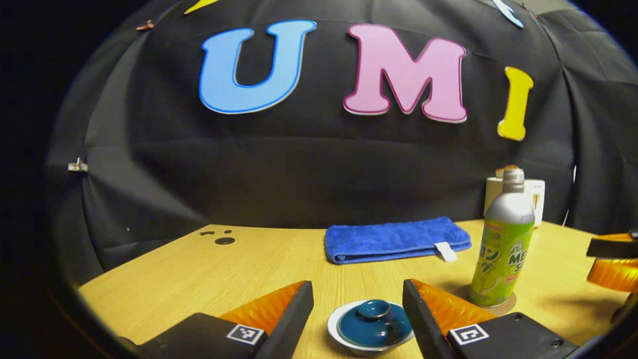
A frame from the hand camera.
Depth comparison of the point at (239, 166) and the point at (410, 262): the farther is the point at (239, 166).
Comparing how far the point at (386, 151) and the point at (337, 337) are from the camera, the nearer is the point at (337, 337).
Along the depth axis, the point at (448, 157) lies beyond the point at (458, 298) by eighteen inches.
